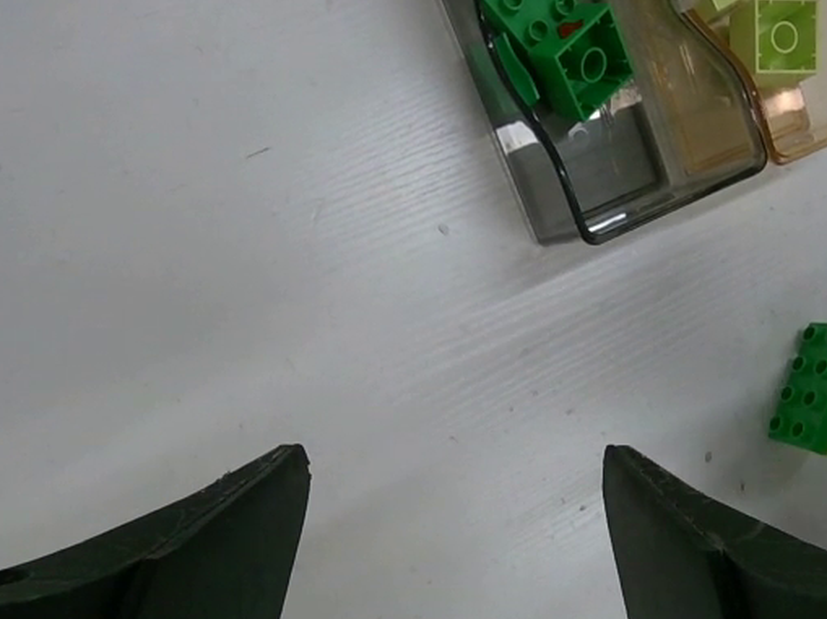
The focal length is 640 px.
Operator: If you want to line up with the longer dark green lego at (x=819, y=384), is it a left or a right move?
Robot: Right
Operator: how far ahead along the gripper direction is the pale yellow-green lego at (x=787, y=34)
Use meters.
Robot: 0.214 meters
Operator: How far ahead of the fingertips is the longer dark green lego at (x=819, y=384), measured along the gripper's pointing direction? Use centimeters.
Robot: 11.1 centimeters
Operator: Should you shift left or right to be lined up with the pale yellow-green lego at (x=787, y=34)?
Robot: Right
